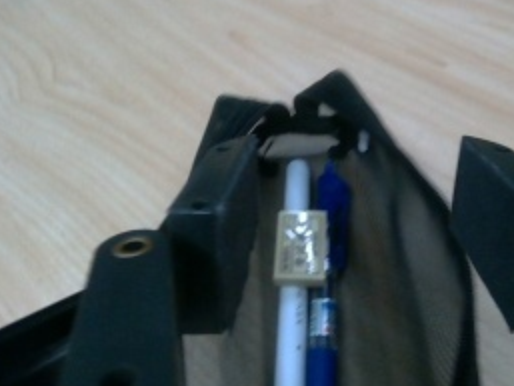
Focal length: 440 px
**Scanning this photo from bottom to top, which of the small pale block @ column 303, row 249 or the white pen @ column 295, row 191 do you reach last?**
the white pen

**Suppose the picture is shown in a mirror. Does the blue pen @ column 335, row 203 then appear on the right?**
no

